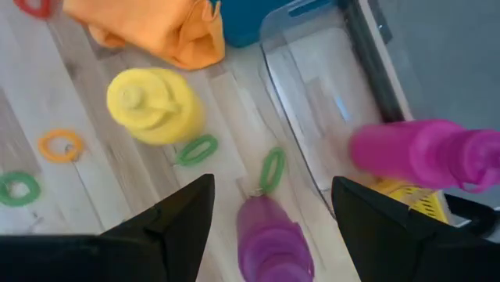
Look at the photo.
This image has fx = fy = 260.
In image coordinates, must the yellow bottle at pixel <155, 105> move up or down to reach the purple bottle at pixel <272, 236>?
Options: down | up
down
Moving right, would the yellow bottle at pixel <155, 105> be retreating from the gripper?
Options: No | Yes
No
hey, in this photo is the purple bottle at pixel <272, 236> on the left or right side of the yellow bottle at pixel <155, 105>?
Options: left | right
right
